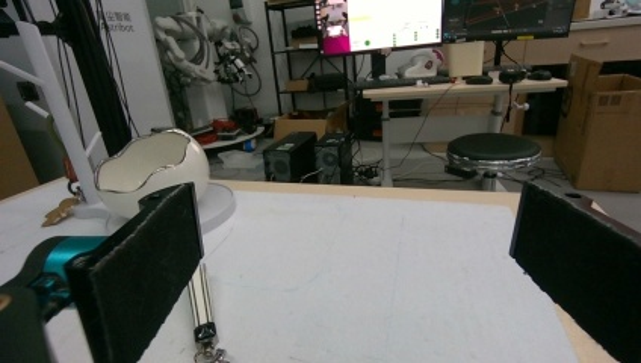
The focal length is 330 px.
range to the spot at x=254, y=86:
3415 mm
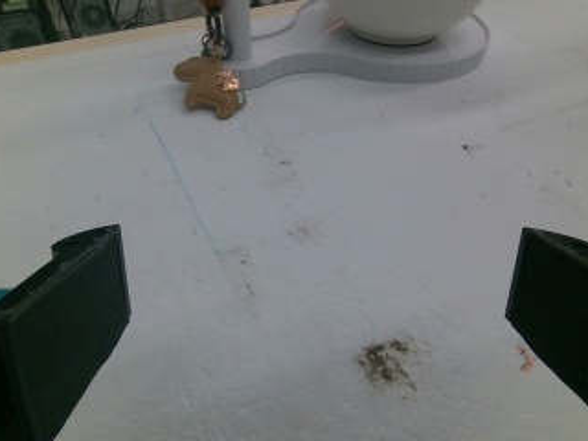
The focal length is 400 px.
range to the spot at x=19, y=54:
371 mm
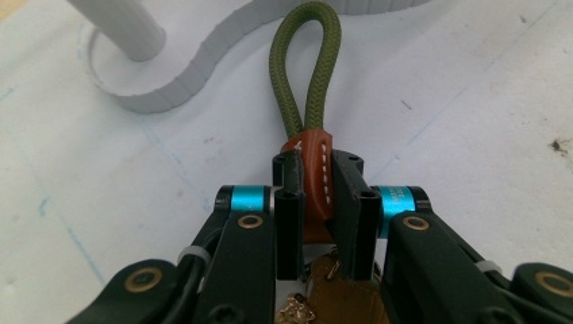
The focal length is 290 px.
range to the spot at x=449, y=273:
54 mm
